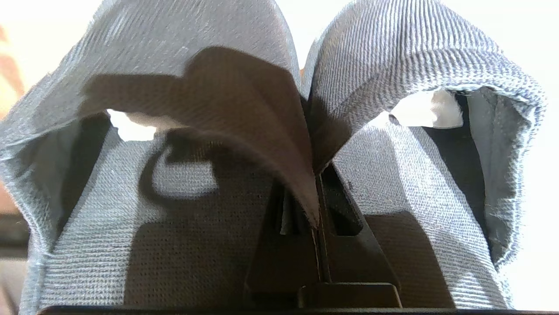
So how far away from us is pixel (534, 65) in this picture in cm? Roughly is fine.
42
Estimate how far pixel (519, 32) lies from pixel (17, 78) in the physical scene. [cm] Roughly is fine.
77
How far would I have to move to get from pixel (534, 65) to pixel (46, 62) in a straight line in cm? Roughly is fine.
75
camera to pixel (533, 21) distance pls
[cm] Roughly is fine.
40
how far pixel (51, 43) from pixel (533, 21)
[cm] Roughly is fine.
71
